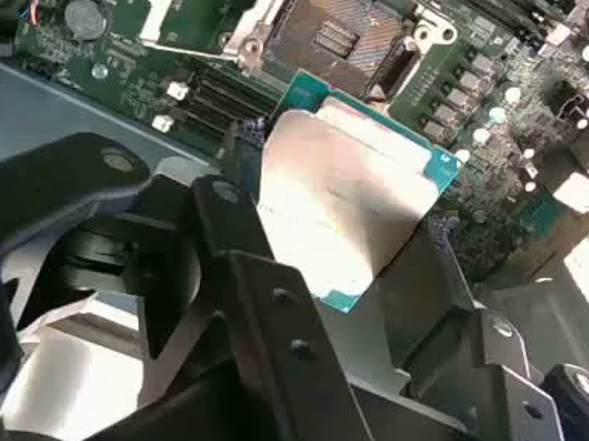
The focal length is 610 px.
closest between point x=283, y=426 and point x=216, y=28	point x=283, y=426
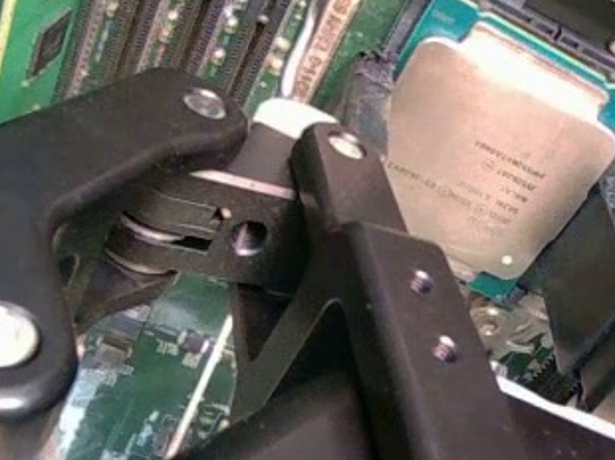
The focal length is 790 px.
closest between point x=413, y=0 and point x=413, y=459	point x=413, y=459
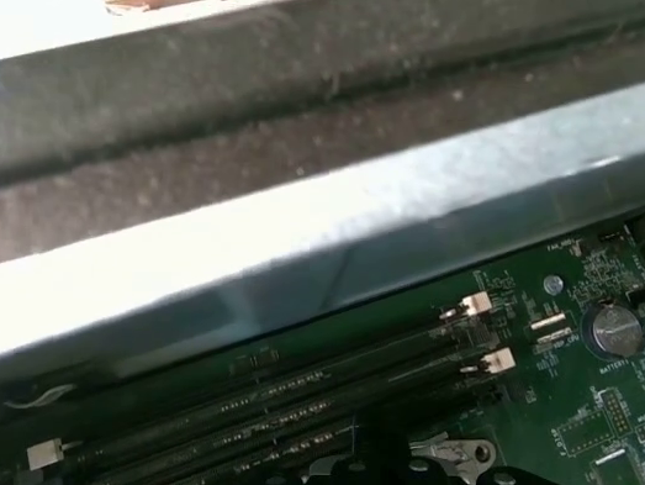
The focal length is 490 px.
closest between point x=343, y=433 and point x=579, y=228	point x=343, y=433
